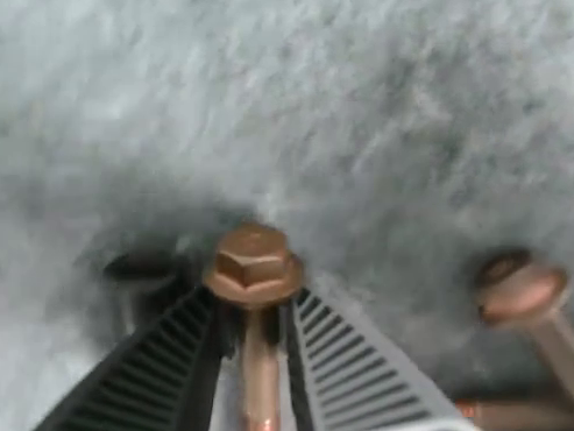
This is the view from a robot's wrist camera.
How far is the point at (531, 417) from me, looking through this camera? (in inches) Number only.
5.4

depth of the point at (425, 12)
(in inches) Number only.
4.1

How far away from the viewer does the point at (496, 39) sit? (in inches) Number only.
4.2

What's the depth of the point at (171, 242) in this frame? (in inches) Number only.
4.8

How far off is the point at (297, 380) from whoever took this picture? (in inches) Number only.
4.0

